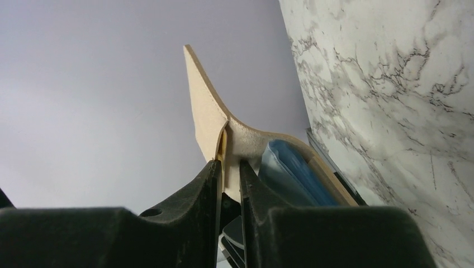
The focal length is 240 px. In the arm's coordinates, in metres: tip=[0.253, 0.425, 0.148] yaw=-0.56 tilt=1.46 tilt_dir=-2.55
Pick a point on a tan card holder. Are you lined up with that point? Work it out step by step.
Tan card holder: pixel (231, 142)
Where the gripper would land if it went straight down: (457, 107)
Error right in the image ≈ -0.016 m
Error up in the image ≈ 0.002 m
Image right, in the arm's axes = (cos(yaw), sin(yaw)) = (cos(-0.56), sin(-0.56)) = (0.847, -0.531)
Image up, in the arm's axes = (-sin(yaw), cos(yaw)) = (0.531, 0.847)
Move = error right × image right + error up × image up = -0.016 × (0.847, -0.531) + 0.002 × (0.531, 0.847) = (-0.012, 0.010) m
Goal = tip + move = (0.253, 0.425) + (-0.012, 0.010) = (0.241, 0.435) m
Length of the move = √((-0.012)² + 0.010²) = 0.016 m
Lined up (within 0.02 m)? 0.016 < 0.02, so yes
